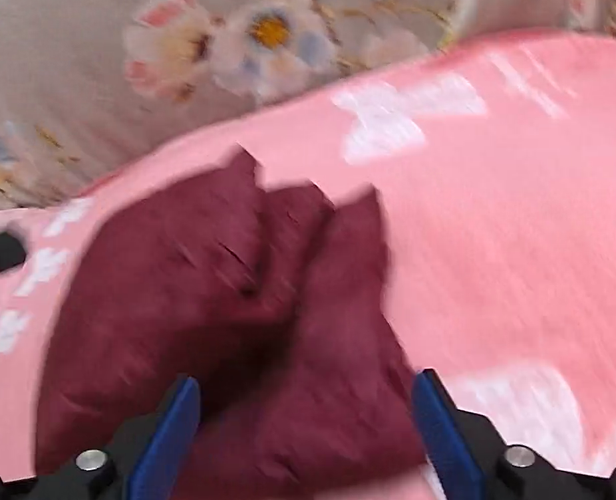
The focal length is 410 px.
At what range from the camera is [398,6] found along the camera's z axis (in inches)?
23.95

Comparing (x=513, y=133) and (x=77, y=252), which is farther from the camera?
(x=77, y=252)

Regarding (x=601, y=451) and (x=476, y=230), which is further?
(x=476, y=230)

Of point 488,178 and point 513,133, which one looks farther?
point 513,133

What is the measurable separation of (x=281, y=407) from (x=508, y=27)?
2.408 ft

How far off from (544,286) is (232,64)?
60.7 centimetres

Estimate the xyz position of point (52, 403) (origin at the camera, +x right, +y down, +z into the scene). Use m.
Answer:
(-0.154, 0.090, 0.198)

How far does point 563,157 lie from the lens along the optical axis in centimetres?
37.7

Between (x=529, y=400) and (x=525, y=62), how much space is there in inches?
23.53

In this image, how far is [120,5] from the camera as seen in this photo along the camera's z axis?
0.524 meters

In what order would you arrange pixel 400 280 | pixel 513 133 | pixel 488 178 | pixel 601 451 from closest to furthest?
pixel 601 451
pixel 400 280
pixel 488 178
pixel 513 133

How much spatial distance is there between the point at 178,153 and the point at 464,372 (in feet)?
1.999

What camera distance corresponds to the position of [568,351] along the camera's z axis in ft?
0.717

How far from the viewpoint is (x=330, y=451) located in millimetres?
195

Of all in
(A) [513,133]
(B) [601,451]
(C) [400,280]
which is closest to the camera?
(B) [601,451]

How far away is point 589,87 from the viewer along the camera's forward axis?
479mm

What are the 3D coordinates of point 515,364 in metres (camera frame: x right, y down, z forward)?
(0.132, 0.071, 0.228)

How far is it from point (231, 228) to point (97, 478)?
20.7 cm

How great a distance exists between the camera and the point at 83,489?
6.0 centimetres

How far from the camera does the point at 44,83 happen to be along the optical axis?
58.8 cm

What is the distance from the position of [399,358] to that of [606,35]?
787 millimetres

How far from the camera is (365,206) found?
359 mm

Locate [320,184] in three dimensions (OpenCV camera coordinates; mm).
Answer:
(15, -78, 480)
